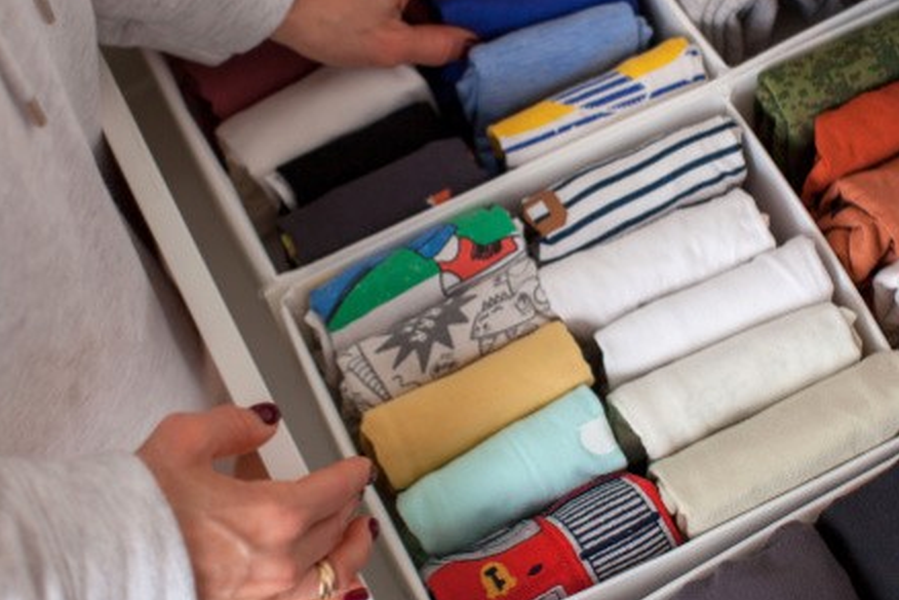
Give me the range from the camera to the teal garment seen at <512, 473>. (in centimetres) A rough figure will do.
approximately 130 cm
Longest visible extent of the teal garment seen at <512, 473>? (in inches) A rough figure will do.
approximately 6 in
